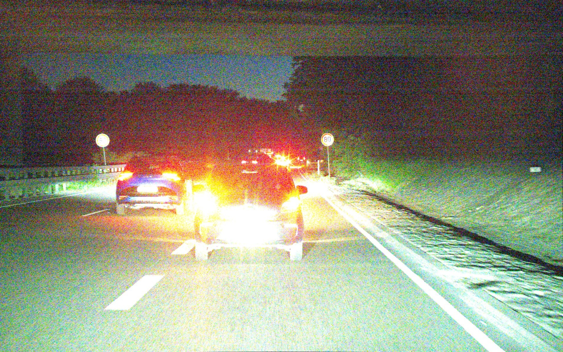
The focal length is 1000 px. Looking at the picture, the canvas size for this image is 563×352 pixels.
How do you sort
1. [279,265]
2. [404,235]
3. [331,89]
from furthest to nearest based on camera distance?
[331,89] → [404,235] → [279,265]

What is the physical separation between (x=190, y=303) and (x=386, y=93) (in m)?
68.1

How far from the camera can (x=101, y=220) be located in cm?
2562

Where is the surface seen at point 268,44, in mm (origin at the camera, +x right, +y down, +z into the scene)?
(-411, -4803, 37936)

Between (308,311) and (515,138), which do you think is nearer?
(308,311)

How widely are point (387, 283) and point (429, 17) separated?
17896 mm

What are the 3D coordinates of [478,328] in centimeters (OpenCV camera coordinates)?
(185, 144, 934)

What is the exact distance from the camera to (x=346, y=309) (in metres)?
10.5

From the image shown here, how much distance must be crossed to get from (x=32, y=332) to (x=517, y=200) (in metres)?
20.9

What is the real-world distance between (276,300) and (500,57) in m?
38.5

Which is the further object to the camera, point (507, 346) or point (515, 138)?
point (515, 138)

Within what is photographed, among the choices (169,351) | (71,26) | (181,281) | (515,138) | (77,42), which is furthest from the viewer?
(515,138)

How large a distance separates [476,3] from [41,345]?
24.1 meters

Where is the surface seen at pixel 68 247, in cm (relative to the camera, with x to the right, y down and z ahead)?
(-367, 130, 1747)

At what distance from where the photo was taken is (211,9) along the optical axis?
90.4ft

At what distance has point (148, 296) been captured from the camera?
11520 millimetres

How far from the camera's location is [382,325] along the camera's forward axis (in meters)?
9.49

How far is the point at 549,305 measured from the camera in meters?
10.3

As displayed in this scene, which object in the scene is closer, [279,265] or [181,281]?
[181,281]

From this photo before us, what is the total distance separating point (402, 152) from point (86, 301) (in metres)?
43.1

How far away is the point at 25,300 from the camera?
11.0 meters

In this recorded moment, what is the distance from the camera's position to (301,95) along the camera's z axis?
78349 mm

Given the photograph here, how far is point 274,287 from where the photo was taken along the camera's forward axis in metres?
12.3
